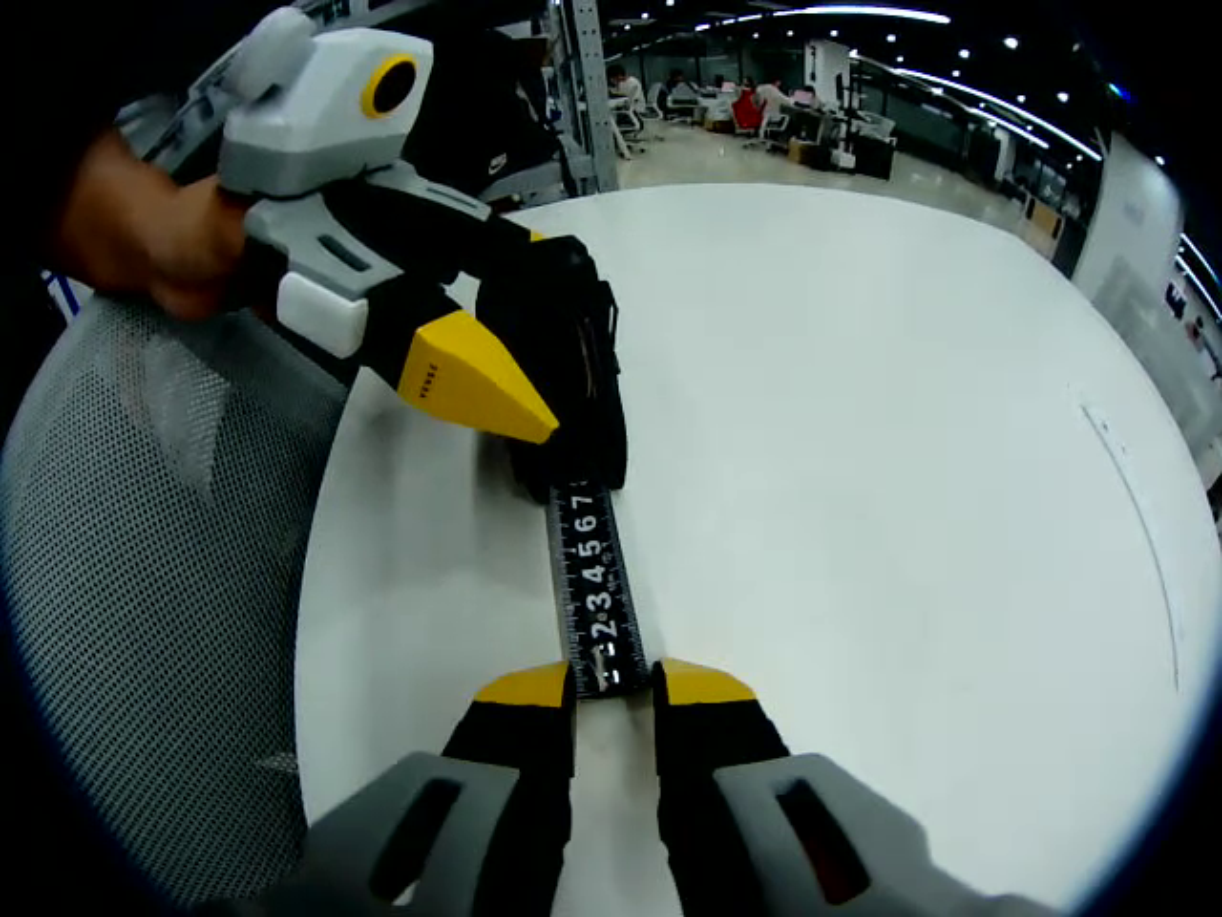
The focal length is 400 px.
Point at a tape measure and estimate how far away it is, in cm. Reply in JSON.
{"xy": [608, 660], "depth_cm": 11.4}
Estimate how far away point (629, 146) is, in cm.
337.5
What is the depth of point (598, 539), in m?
0.14
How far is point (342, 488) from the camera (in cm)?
18.7
